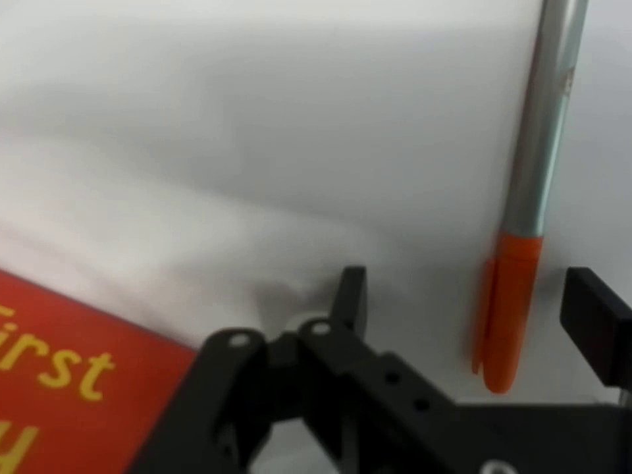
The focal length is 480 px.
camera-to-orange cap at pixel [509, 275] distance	15.8cm
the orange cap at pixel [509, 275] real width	1.6cm
